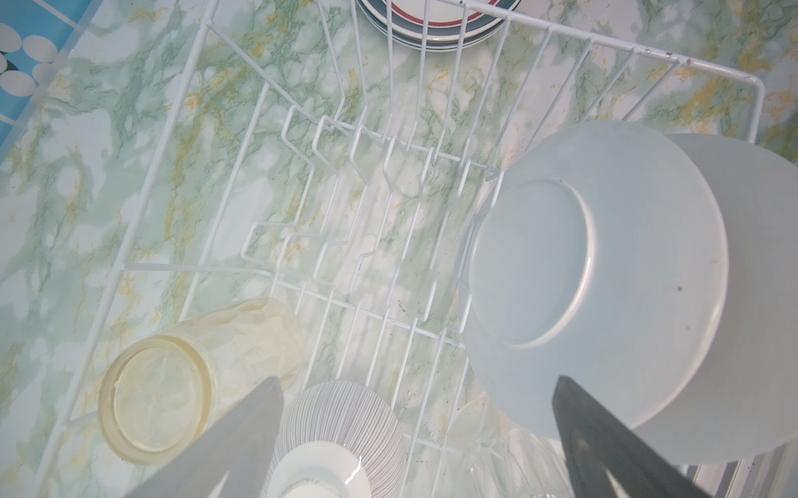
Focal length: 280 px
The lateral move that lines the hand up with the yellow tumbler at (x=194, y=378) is 11.9 centimetres left.
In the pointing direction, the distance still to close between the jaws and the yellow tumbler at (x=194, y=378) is 4.1 centimetres.
